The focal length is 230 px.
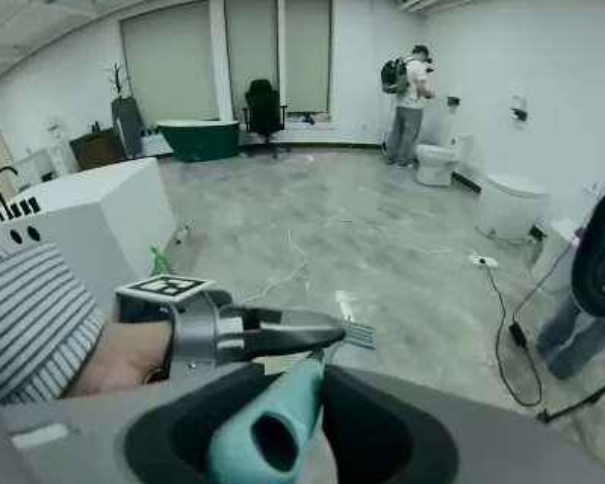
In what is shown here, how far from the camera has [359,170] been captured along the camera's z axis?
298.6 cm

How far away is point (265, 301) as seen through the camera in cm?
113.2

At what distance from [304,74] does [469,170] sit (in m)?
3.01

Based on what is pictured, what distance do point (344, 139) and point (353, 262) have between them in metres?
3.35

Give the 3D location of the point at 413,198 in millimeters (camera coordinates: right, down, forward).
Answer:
(1165, -457, 2263)

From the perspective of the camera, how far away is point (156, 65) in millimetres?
2929

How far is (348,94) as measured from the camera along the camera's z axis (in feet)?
11.73

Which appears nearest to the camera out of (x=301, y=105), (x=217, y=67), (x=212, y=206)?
(x=212, y=206)

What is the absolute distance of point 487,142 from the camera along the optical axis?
2.28m

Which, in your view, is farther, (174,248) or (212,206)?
(212,206)

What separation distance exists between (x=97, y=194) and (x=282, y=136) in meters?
3.49

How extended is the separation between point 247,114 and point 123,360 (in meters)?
3.92

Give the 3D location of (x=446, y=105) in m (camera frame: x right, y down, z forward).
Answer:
(2.156, -2.052, 2.837)

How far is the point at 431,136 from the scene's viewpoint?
11.008 feet

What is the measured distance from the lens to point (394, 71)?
2.60m

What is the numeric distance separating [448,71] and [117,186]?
4129mm

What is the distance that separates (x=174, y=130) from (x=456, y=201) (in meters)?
3.81

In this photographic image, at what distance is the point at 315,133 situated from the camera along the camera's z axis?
394.0 cm

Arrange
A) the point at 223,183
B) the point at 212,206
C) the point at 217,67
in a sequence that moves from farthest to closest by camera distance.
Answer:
the point at 217,67
the point at 223,183
the point at 212,206

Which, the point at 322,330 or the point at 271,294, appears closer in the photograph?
the point at 322,330

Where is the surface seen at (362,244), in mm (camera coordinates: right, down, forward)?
(416, 14, 1565)

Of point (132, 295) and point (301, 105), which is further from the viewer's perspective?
point (301, 105)

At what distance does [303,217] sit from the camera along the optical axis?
6.107ft
